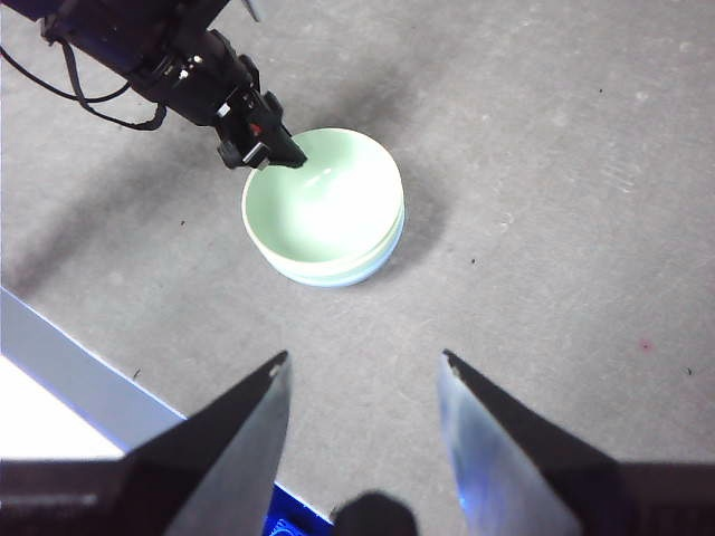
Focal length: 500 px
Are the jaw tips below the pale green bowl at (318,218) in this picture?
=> Yes
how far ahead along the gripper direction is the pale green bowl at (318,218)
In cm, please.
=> 35 cm
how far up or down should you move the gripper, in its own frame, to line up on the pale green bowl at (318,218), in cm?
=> Down by 6 cm
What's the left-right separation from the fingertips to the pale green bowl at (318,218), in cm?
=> Left by 4 cm
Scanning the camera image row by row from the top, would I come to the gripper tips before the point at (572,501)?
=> Yes
